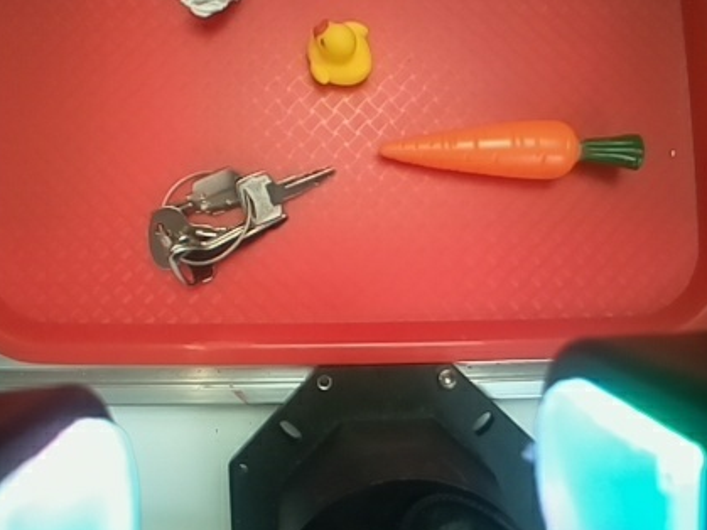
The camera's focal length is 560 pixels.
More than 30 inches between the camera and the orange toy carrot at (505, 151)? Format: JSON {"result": false}
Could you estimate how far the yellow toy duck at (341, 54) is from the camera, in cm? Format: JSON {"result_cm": 25.9}
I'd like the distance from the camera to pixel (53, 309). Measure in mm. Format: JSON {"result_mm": 275}
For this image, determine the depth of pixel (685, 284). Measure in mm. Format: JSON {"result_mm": 291}
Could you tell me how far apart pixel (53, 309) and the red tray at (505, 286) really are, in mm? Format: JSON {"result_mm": 229}
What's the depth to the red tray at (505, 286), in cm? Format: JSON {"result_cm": 28.6}
